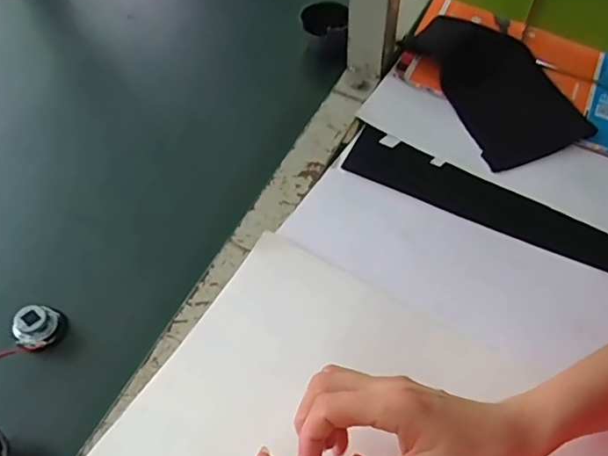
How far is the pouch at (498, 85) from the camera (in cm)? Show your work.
Endpoints: (440, 15), (545, 156)
True span ≈ 18.3 cm
Apparent span = √((545 − 440)² + (156 − 15)²) = 176 px
Focal length ≈ 530 px
Depth = focal length × true span / apparent span = 530 × 18.3 / 176 = 55.1 cm
